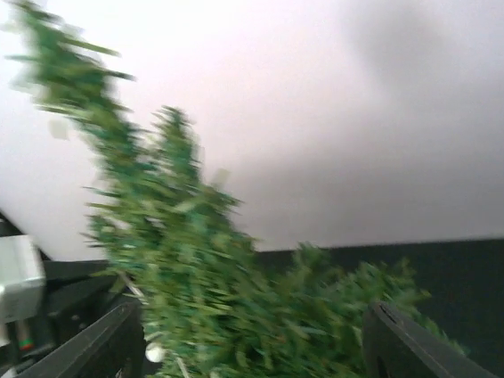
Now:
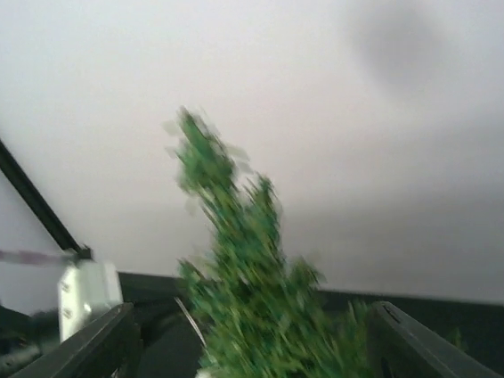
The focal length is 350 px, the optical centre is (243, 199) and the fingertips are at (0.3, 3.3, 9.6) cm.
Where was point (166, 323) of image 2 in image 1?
[110, 297]
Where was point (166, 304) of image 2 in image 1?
[108, 278]
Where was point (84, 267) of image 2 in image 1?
out of view
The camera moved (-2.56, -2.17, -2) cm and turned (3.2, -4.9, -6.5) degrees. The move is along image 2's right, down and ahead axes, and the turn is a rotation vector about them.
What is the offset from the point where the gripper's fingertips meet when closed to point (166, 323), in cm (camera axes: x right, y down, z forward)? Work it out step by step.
In image 1: (110, 297)
Lens distortion: small
With the camera's turn undone = (110, 297) rotated by (-3.2, 4.9, 6.5) degrees = (130, 301)
Shift in x = 130 - 166 = -36 px
Pixels from centre = 130 - 243 = -113 px
Depth = (focal length * move right - pixels from centre * move ahead) / shift = (350 * (-2.56) - (-113) * (-2)) / (-36) = (-896 - 226) / (-36) = -1122 / (-36) = 31.2 cm
Right of the camera = (x - centre x) * depth / focal length = (166 - 243) * 31.2 / 350 = -6.9 cm
Down from the camera = (y - centre y) * depth / focal length = (323 - 199) * 31.2 / 350 = 11.1 cm
From the fingertips = (right, down, depth) - fingertips = (-6.9, 11.1, 31.2) - (0.3, 3.3, 9.6) = (-7.2, 7.8, 21.6) cm
Between the fingers? no
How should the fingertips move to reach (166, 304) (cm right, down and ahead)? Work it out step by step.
In image 1: (108, 278)
Lens distortion: small
With the camera's turn undone = (108, 278) rotated by (-3.2, 4.9, 6.5) degrees = (131, 282)
Shift in x = 131 - 166 = -35 px
Pixels from centre = 131 - 243 = -112 px
Depth = (focal length * move right - pixels from centre * move ahead) / shift = (350 * (-2.56) - (-112) * (-2)) / (-35) = (-896 - 224) / (-35) = -1120 / (-35) = 32.0 cm
Right of the camera = (x - centre x) * depth / focal length = (166 - 243) * 32.0 / 350 = -7.0 cm
Down from the camera = (y - centre y) * depth / focal length = (304 - 199) * 32.0 / 350 = 9.6 cm
From the fingertips = (right, down, depth) - fingertips = (-7.0, 9.6, 32.0) - (0.3, 3.3, 9.6) = (-7.3, 6.3, 22.4) cm
Between the fingers? no
